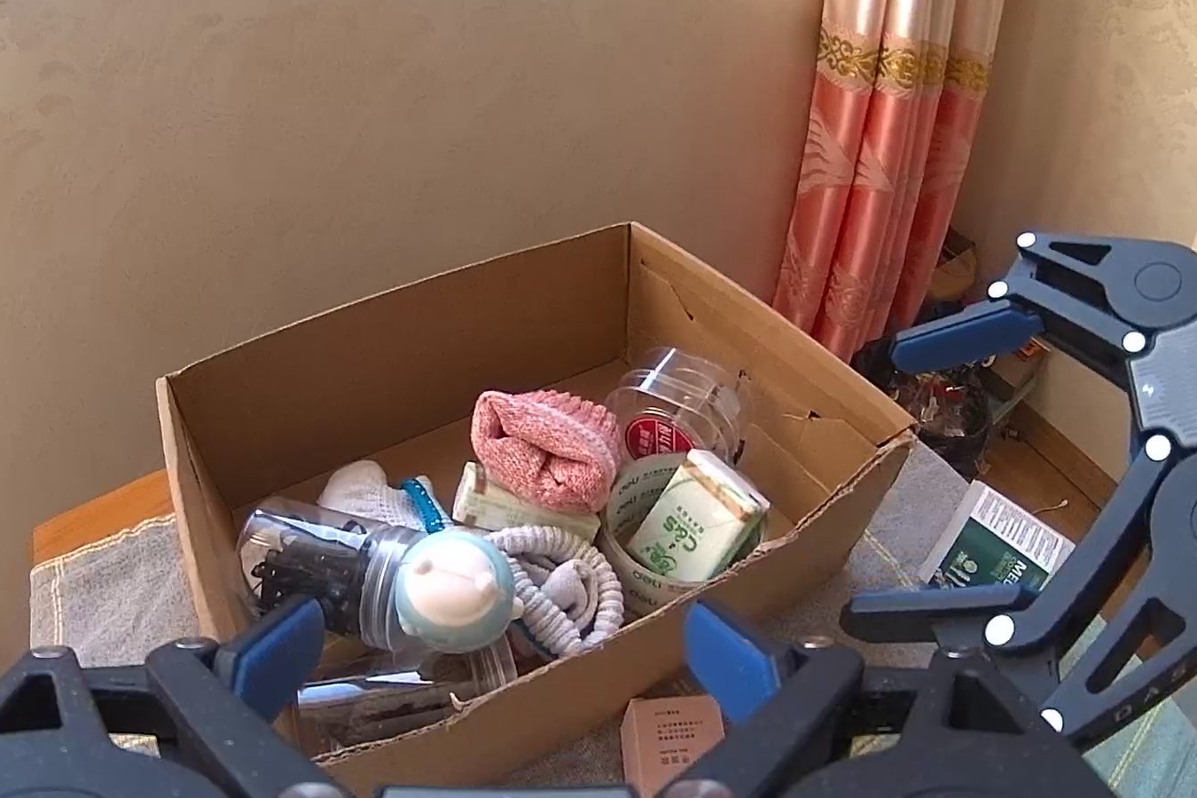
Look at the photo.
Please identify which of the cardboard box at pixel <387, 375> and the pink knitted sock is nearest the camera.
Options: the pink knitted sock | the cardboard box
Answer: the pink knitted sock
